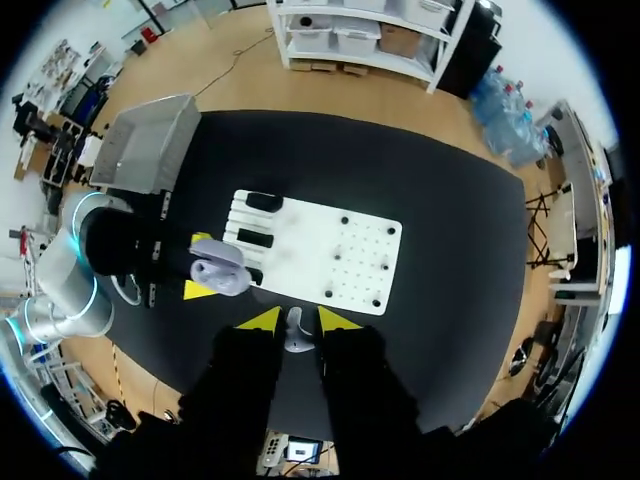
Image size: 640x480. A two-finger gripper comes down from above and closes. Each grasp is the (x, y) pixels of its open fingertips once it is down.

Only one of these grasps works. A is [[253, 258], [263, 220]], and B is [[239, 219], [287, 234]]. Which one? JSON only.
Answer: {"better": "A", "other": "slips"}

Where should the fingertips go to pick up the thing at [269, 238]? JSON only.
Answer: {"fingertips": [[255, 251], [262, 227]]}

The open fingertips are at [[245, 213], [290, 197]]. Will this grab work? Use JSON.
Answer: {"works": true}

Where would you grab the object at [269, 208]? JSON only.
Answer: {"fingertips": [[263, 218], [270, 191]]}

